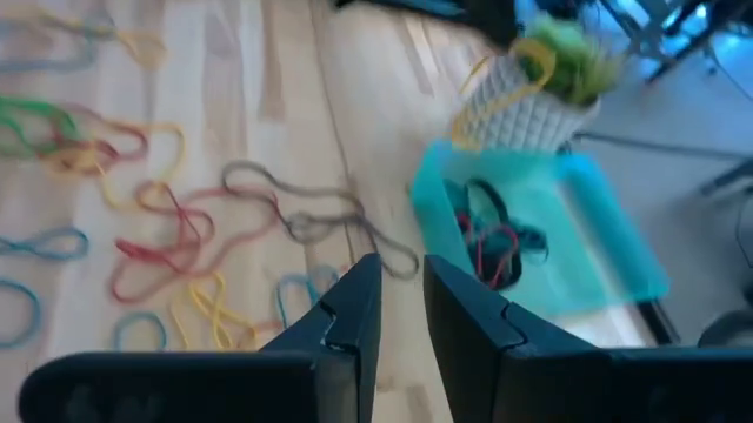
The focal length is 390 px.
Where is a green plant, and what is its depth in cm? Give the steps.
Position in the image: (586, 68)
Opposite edges: (547, 91), (587, 35)
Apparent size = √((587 - 547)² + (91 - 35)²) = 69 px
True size ≈ 7.8 cm
Depth = focal length × true size / apparent size = 390 × 7.8 / 69 = 44.1 cm
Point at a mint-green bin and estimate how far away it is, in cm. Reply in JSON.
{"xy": [600, 272], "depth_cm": 47.6}
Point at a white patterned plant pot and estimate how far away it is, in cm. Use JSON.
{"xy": [537, 122], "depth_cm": 42.7}
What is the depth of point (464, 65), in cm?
63.1
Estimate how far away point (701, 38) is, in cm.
307.1
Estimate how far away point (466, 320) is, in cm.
7.3
